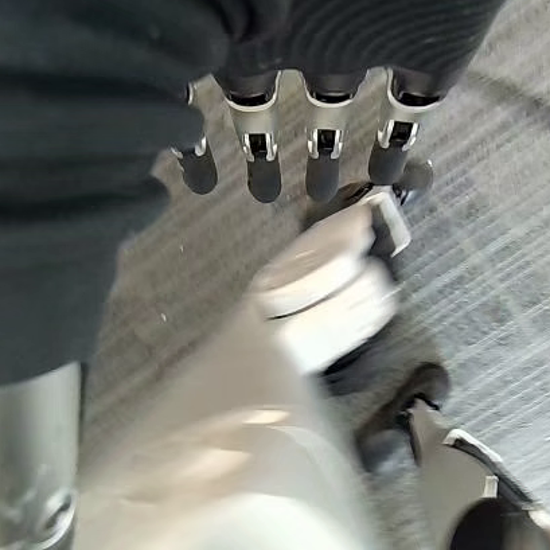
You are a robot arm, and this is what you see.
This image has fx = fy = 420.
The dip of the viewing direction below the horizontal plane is 80°.
